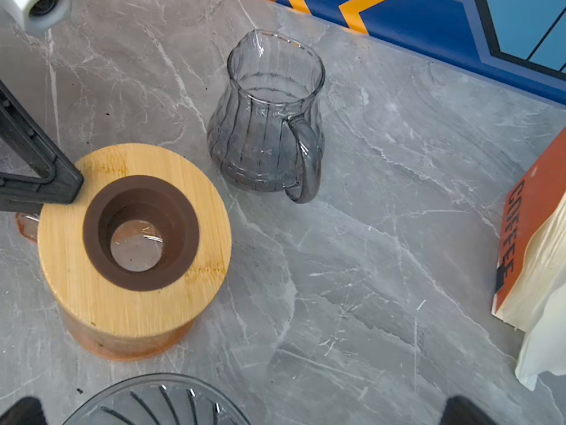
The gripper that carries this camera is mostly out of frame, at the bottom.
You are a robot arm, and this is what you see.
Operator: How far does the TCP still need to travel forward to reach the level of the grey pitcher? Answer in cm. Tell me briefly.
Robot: Close to 22.9cm.
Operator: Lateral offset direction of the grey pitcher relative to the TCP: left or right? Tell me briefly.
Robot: Right, I think.
